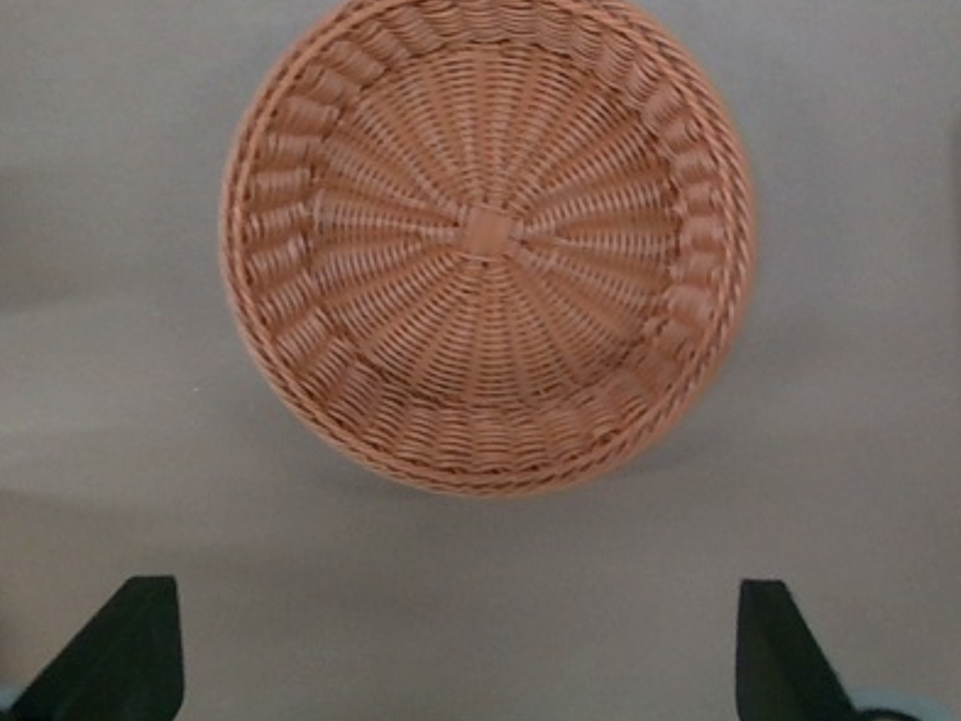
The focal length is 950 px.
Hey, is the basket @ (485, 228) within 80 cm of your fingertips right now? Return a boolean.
True
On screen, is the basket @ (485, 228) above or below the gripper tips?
Above
